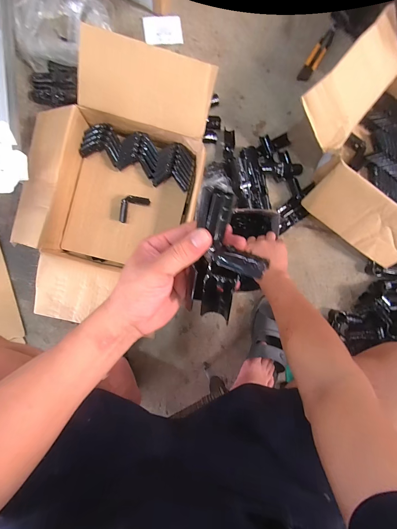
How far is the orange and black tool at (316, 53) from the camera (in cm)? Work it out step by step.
Edges: (334, 25), (301, 81)
Real size across the view ≈ 17.9 cm
Size in pixels = √((334 - 301)² + (81 - 25)²) = 65 px
Focal length ≈ 260 px
Distance = focal length · real size / size in pixels = 260 · 17.9 / 65 = 71.6 cm
